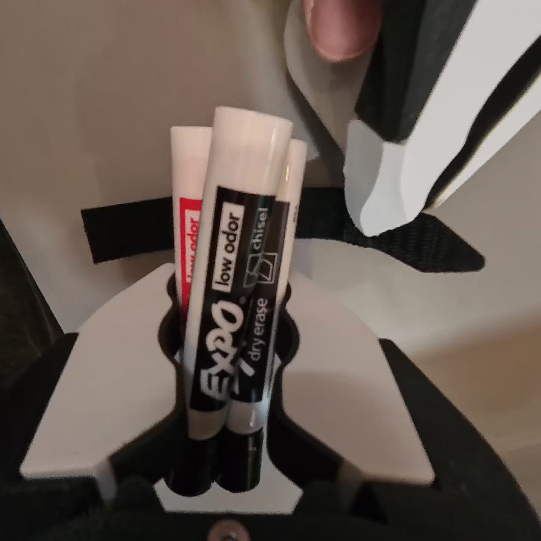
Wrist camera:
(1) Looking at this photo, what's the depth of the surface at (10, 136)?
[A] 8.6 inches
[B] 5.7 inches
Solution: B
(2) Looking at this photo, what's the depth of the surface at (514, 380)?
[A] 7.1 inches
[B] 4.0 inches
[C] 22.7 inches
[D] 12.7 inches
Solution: A
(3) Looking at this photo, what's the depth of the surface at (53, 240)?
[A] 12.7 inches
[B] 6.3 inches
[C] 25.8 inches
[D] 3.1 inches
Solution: B
